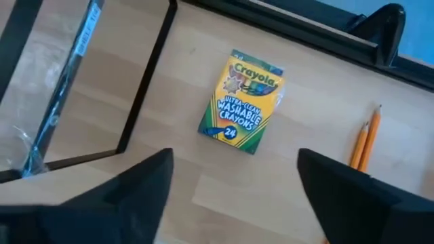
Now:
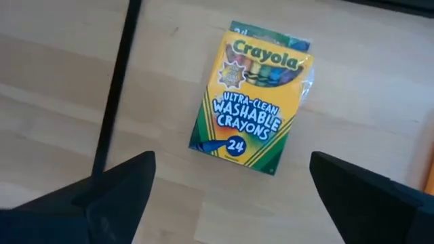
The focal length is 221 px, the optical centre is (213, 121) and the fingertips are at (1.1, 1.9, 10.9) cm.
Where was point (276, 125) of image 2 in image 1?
[258, 120]
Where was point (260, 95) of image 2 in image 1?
[249, 100]
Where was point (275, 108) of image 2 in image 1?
[258, 109]
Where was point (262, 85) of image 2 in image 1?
[250, 94]
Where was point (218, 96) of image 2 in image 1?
[221, 98]
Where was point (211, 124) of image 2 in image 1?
[215, 116]
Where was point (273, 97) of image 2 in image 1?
[257, 103]
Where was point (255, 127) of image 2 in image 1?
[244, 121]
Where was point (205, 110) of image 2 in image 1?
[212, 106]
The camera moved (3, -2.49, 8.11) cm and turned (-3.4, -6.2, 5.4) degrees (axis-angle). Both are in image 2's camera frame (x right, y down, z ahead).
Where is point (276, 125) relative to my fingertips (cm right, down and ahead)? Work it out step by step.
Match in image 1: (258, 120)
Lens distortion: small
Corrected for the turn = (258, 120) rotated by (3.4, 6.2, -5.4) degrees = (283, 101)
Disparity in y = 101 - 125 = -24 px
Pixels from centre = 101 - 121 = -20 px
Depth = (focal length · move down - pixels from centre · move ahead) / disparity = (221 · (-2.49) - (-20) · 8.11) / (-24) = (-550.29 - (-162.2)) / (-24) = -388.09 / (-24) = 16.2 cm
Right of the camera = (x - centre x) · depth / focal length = (276 - 213) · 16.2 / 221 = 4.6 cm
Down from the camera = (y - centre y) · depth / focal length = (125 - 121) · 16.2 / 221 = 0.3 cm
Offset = (right, down, depth) - fingertips = (4.6, 0.3, 16.2) - (1.1, 1.9, 10.9) = (3.5, -1.6, 5.3) cm
Would the fingertips close on that exact spot? no
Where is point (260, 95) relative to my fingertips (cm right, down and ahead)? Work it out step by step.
Match in image 1: (249, 100)
Lens distortion: small
Corrected for the turn = (249, 100) rotated by (3.4, 6.2, -5.4) degrees = (272, 81)
Disparity in y = 81 - 95 = -14 px
Pixels from centre = 81 - 121 = -40 px
Depth = (focal length · move down - pixels from centre · move ahead) / disparity = (221 · (-2.49) - (-40) · 8.11) / (-14) = (-550.29 - (-324.4)) / (-14) = -225.89 / (-14) = 16.1 cm
Right of the camera = (x - centre x) · depth / focal length = (260 - 213) · 16.1 / 221 = 3.4 cm
Down from the camera = (y - centre y) · depth / focal length = (95 - 121) · 16.1 / 221 = -1.9 cm
Offset = (right, down, depth) - fingertips = (3.4, -1.9, 16.1) - (1.1, 1.9, 10.9) = (2.3, -3.8, 5.2) cm
Would the fingertips close on that exact spot? no
